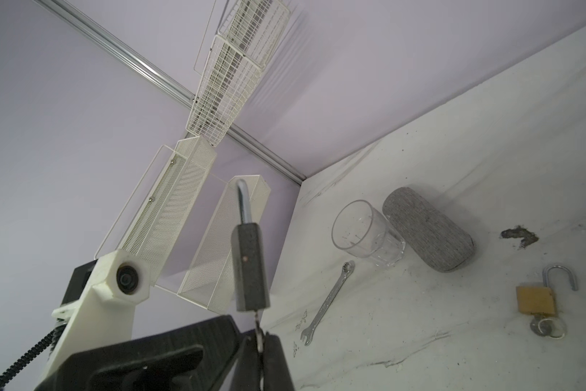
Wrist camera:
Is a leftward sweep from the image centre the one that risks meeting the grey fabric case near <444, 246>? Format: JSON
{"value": "no"}
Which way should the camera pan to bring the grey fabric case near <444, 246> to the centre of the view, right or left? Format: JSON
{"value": "right"}
